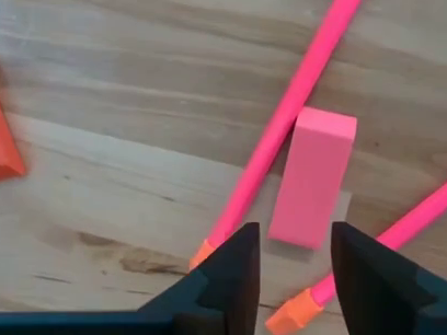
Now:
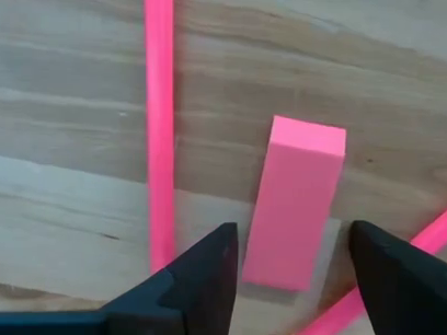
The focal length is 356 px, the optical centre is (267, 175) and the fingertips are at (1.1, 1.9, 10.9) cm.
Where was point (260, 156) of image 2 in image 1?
[288, 138]
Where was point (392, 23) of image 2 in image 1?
[397, 34]
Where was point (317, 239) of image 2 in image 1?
[330, 208]
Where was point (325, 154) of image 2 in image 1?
[339, 138]
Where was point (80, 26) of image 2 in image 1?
[157, 35]
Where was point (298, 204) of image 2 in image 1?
[317, 175]
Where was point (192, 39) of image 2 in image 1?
[239, 45]
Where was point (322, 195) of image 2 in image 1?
[335, 172]
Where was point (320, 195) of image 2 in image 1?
[333, 172]
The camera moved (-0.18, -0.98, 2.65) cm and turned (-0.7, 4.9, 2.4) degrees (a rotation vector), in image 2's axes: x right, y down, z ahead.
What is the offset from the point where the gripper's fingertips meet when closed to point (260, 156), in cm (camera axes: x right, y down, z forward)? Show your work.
Same point in image 1: (288, 138)
Lens distortion: small
Without the rotation = (288, 138) rotated by (0.7, -4.9, -2.4) degrees = (256, 133)
Shift in y = 133 - 156 = -23 px
Pixels from centre = 133 - 175 = -42 px
Depth = (focal length * move down - pixels from centre * move ahead) / shift = (356 * (-0.98) - (-42) * 2.65) / (-23) = (-348.88 - (-111.3)) / (-23) = -237.58 / (-23) = 10.3 cm
Right of the camera = (x - centre x) * depth / focal length = (260 - 267) * 10.3 / 356 = -0.2 cm
Down from the camera = (y - centre y) * depth / focal length = (156 - 175) * 10.3 / 356 = -0.5 cm
Offset = (right, down, depth) - fingertips = (-0.2, -0.5, 10.3) - (1.1, 1.9, 10.9) = (-1.3, -2.4, -0.6) cm
Between the fingers? no
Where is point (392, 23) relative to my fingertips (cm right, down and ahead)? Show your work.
Same point in image 1: (397, 34)
Lens distortion: small
Without the rotation = (397, 34) rotated by (0.7, -4.9, -2.4) degrees = (358, 28)
Shift in x = 358 - 392 = -34 px
Pixels from centre = 358 - 267 = 91 px
Depth = (focal length * move right - pixels from centre * move ahead) / shift = (356 * (-0.18) - 91 * 2.65) / (-34) = (-64.08 - 241.15) / (-34) = -305.23 / (-34) = 9.0 cm
Right of the camera = (x - centre x) * depth / focal length = (392 - 267) * 9.0 / 356 = 3.2 cm
Down from the camera = (y - centre y) * depth / focal length = (23 - 175) * 9.0 / 356 = -3.8 cm
Offset = (right, down, depth) - fingertips = (3.2, -3.8, 9.0) - (1.1, 1.9, 10.9) = (2.1, -5.7, -1.9) cm
Between the fingers? no
